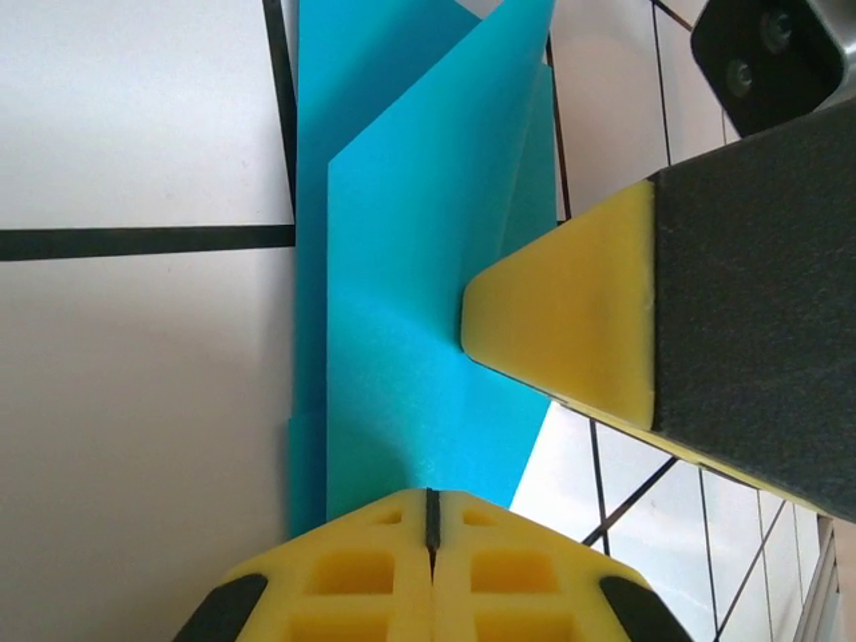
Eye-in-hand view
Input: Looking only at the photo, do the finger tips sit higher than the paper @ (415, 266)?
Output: no
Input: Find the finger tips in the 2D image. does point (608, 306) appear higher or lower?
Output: higher
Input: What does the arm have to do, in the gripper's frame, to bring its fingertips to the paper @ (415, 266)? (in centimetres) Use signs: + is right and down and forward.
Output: (-0.4, -3.4, +3.4)
